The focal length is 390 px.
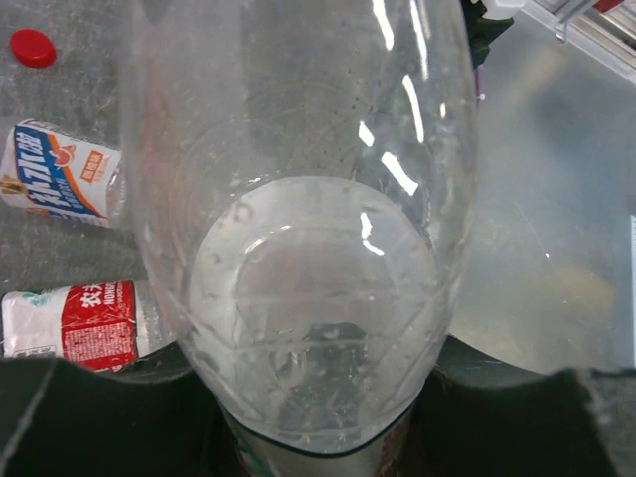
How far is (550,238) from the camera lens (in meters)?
0.530

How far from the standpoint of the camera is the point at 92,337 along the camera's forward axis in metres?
0.268

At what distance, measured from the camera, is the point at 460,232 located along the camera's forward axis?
474 millimetres

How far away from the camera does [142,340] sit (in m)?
0.279

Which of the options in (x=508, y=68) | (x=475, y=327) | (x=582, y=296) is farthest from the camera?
(x=508, y=68)

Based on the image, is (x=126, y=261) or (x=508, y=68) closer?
(x=126, y=261)

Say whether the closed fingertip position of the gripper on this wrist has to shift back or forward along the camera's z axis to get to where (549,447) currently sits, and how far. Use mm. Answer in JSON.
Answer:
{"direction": "back", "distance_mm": 119}

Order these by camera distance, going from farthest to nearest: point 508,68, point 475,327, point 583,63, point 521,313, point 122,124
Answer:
point 583,63 > point 508,68 > point 521,313 > point 475,327 > point 122,124

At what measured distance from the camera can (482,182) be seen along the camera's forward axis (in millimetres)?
510

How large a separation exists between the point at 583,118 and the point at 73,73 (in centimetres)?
71.2

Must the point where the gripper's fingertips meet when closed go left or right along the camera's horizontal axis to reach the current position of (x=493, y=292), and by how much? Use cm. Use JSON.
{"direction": "right", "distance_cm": 20.8}

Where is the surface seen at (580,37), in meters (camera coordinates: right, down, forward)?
(0.456, -0.359, 0.684)

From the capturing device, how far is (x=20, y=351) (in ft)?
0.840

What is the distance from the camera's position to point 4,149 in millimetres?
266

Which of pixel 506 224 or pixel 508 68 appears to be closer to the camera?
pixel 506 224

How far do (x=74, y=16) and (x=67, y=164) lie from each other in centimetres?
19.7

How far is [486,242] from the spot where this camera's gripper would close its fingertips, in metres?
0.396

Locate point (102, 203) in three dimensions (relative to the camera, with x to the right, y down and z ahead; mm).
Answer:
(-163, -27, 284)

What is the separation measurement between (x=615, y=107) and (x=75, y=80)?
809 mm

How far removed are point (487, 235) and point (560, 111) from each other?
0.286 m

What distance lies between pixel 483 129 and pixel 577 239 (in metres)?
0.209

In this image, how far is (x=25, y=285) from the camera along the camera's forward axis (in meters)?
0.306

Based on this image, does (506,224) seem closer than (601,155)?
Yes

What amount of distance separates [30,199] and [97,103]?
12.7 centimetres

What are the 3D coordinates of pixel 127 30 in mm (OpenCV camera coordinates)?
(-198, -211, 388)

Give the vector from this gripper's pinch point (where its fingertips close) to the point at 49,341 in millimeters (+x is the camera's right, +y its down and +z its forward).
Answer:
(-184, 49, 112)

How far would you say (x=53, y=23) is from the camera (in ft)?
1.192
